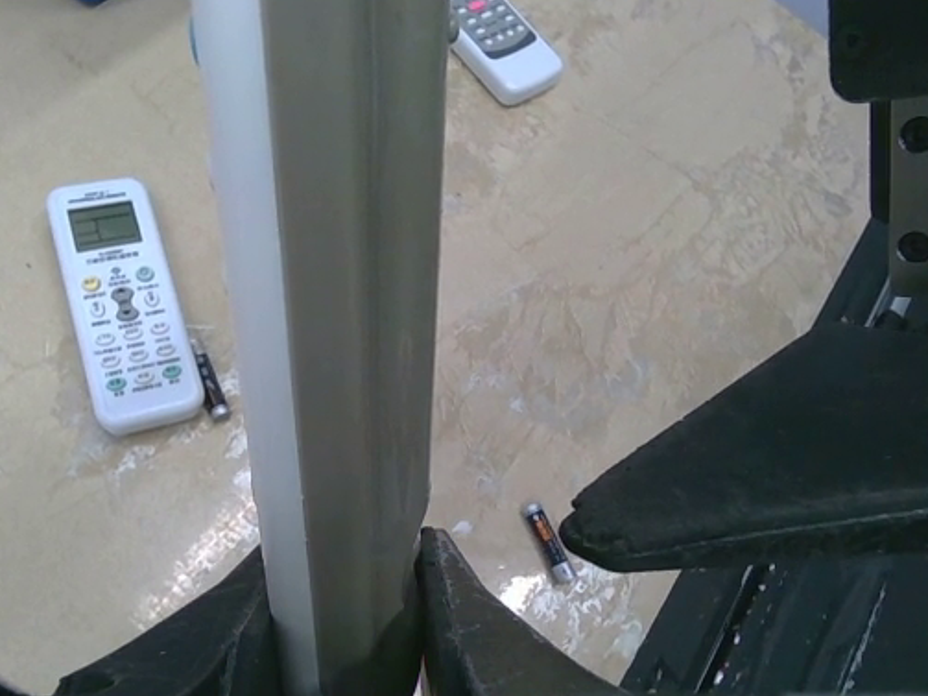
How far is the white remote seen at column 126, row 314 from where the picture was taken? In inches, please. Approximately 13.3 in.
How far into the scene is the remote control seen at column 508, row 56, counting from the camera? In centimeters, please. Approximately 46.1 cm.
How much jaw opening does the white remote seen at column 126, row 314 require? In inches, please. Approximately 1.9 in.
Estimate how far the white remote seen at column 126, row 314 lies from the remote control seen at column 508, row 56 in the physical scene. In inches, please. Approximately 11.7 in.
